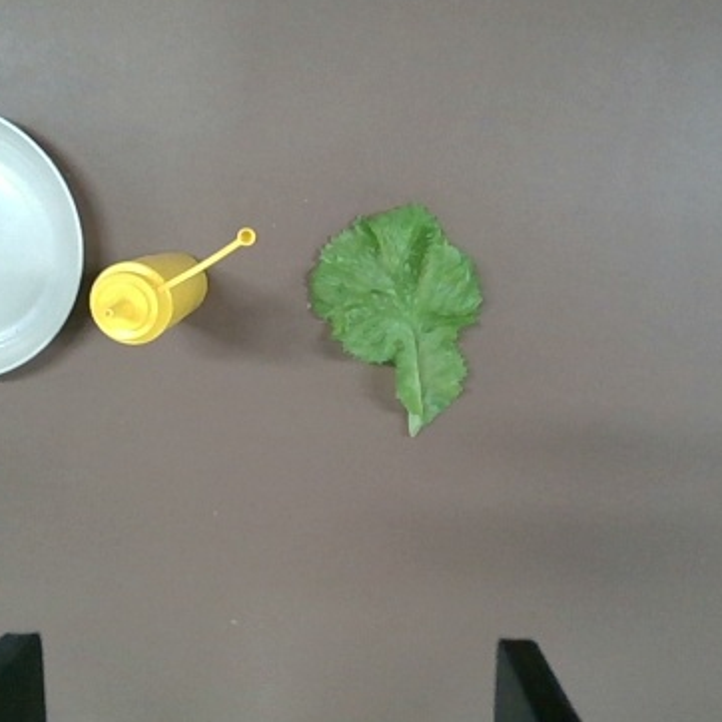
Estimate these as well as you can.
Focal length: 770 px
The forward distance from the fingertips along the tool axis to the green lettuce leaf at pixel [395, 292] is 41.6 cm.
The TCP reaches the yellow squeeze bottle at pixel [144, 294] after a tool-frame translation of 8.9 cm left, 7.4 cm up and 27.6 cm forward.
To line the gripper up with the green lettuce leaf at pixel [395, 292], it needs to move 6.4 cm right.
